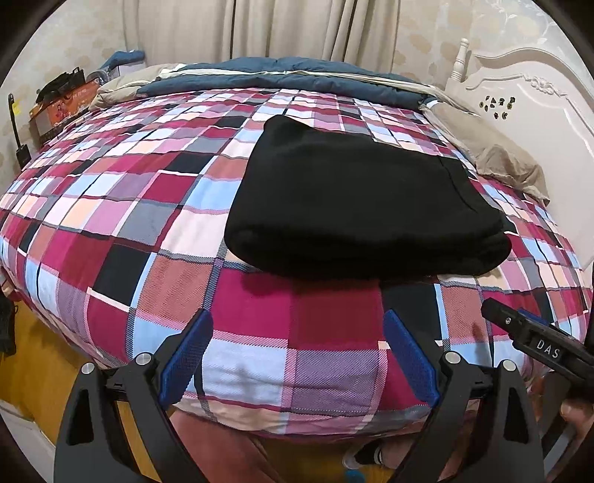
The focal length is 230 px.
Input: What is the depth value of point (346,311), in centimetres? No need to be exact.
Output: 17 cm
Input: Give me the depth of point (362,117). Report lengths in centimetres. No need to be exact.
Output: 53 cm
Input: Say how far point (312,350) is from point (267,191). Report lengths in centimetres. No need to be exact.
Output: 12 cm
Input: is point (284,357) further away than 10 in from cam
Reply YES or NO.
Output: NO
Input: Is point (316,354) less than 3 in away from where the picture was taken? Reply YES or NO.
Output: NO
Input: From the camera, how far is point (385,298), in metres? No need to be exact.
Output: 0.18 m
